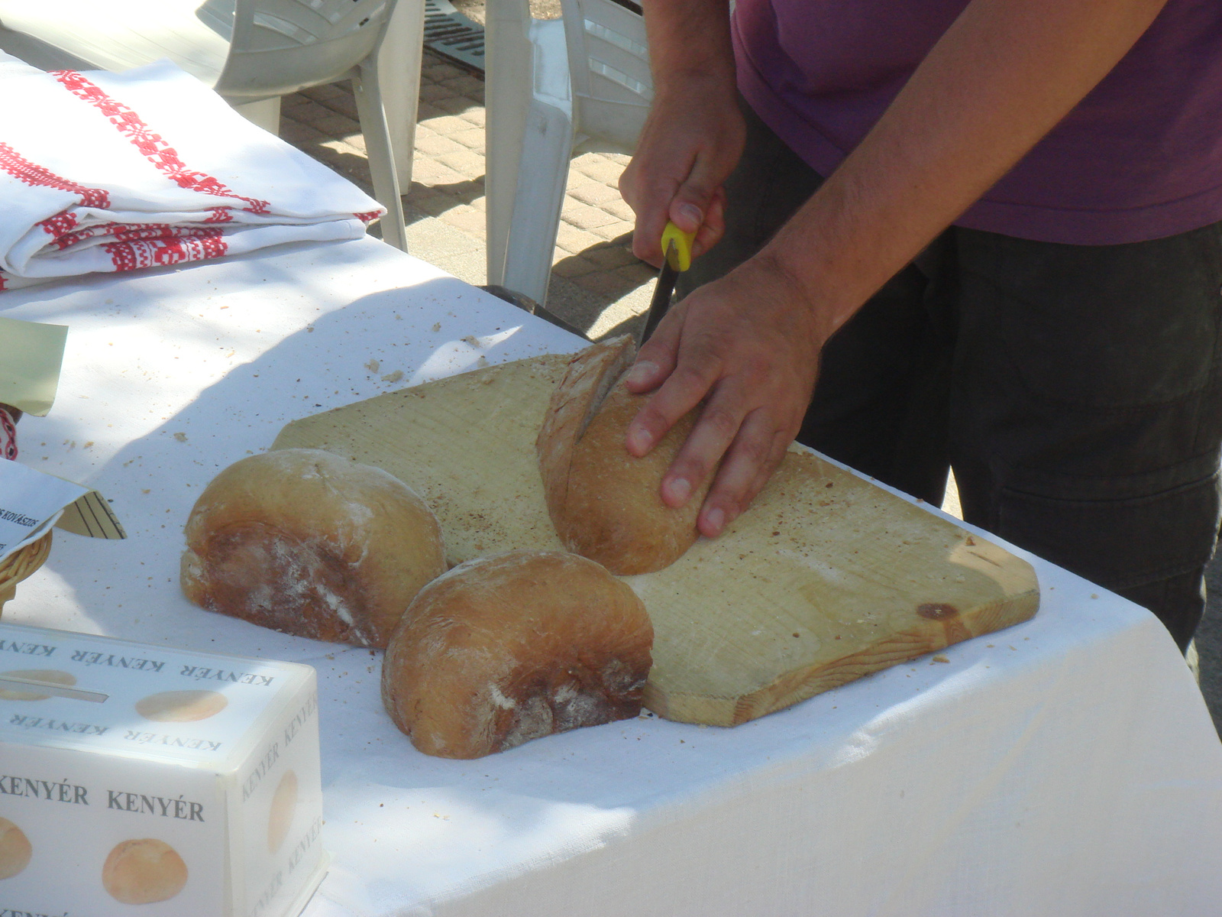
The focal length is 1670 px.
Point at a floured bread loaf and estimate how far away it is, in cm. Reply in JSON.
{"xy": [515, 654], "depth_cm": 87.4}
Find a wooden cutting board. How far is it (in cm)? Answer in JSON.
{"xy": [731, 587], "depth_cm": 99.9}
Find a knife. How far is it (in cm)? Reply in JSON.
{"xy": [667, 274], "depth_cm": 127.0}
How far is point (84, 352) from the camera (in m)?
1.23
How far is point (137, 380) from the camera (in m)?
1.20
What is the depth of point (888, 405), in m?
1.41
